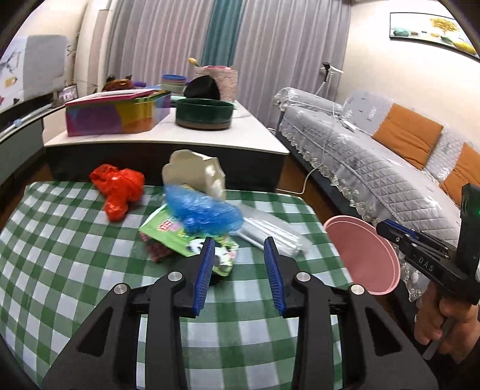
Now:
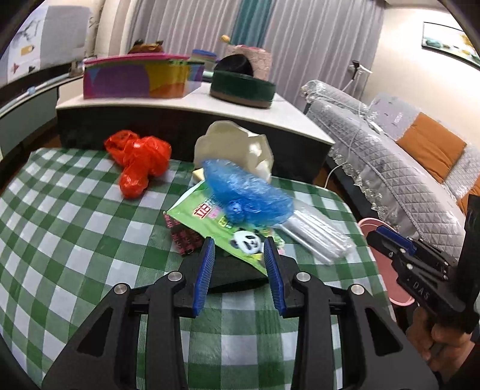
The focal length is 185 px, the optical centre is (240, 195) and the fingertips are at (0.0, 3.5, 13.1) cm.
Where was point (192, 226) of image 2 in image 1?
[159, 239]
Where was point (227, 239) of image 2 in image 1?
[184, 245]
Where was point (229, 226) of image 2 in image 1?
[187, 236]
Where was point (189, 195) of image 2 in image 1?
[156, 214]
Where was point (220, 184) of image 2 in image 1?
[176, 204]
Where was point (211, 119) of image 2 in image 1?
[174, 147]
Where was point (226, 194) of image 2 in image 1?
[183, 211]
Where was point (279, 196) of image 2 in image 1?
[226, 208]
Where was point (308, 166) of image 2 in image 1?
[267, 176]
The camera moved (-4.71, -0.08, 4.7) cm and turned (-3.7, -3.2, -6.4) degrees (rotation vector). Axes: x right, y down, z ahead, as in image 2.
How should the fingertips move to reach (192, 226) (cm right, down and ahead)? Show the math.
Same point in image 1: (159, 239)
Lens distortion: too large to triangulate
Estimated depth ≈ 15.4 cm
Right of the camera ≈ -4.1 cm
Down from the camera ≈ 2.7 cm
Offset = (right, down, depth) − fingertips = (-4.1, 2.7, 15.4) − (0.0, 3.5, 13.1) = (-4.1, -0.8, 2.3) cm
Between the fingers? no
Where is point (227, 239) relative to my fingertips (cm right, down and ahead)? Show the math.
Same point in image 1: (184, 245)
Lens distortion: too large to triangulate
Estimated depth ≈ 16.2 cm
Right of the camera = (x − centre x) × depth / focal length = (227 − 240) × 16.2 / 185 = -1.1 cm
Down from the camera = (y − centre y) × depth / focal length = (239 − 195) × 16.2 / 185 = 3.9 cm
Offset = (right, down, depth) − fingertips = (-1.1, 3.9, 16.2) − (0.0, 3.5, 13.1) = (-1.1, 0.4, 3.1) cm
Between the fingers? no
